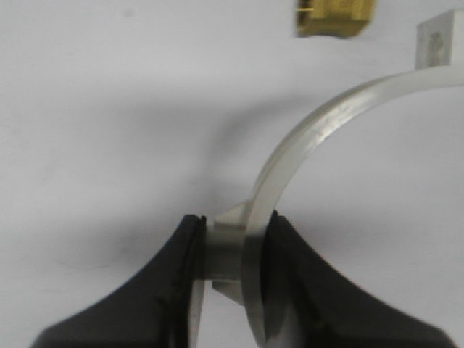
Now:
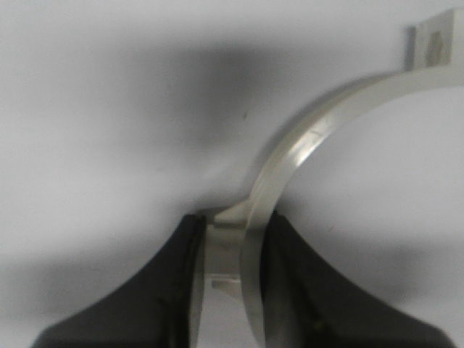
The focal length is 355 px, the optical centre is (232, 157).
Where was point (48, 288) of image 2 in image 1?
[417, 255]
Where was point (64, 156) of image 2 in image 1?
[430, 181]
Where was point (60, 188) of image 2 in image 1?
[427, 198]
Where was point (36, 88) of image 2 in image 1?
[421, 146]
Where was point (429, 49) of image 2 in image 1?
moved
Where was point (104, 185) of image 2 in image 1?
[447, 198]
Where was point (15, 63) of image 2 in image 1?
[413, 133]
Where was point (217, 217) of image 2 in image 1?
moved
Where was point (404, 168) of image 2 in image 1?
out of view
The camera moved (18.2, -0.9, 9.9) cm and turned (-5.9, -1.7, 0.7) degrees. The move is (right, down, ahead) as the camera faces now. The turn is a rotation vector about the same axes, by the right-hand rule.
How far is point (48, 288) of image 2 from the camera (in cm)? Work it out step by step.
In image 1: (417, 255)
Lens distortion: small
With the camera's turn undone = (417, 255) rotated by (5.9, 1.7, -0.7) degrees = (427, 216)
Shift in x = 427 - 48 = 379 px
Pixels from centre = 427 - 232 = 195 px
Depth = (focal length * move right - pixels from centre * move ahead) / shift = (355 * 18.2 - 195 * 9.9) / 379 = (6461 - 1930.5) / 379 = 4530.5 / 379 = 12.0 cm
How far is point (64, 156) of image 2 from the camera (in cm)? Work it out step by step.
In image 1: (430, 181)
Lens distortion: small
With the camera's turn undone = (430, 181) rotated by (5.9, 1.7, -0.7) degrees = (444, 142)
Shift in x = 444 - 64 = 380 px
Pixels from centre = 444 - 232 = 212 px
Depth = (focal length * move right - pixels from centre * move ahead) / shift = (355 * 18.2 - 212 * 9.9) / 380 = (6461 - 2098.8) / 380 = 4362.2 / 380 = 11.5 cm
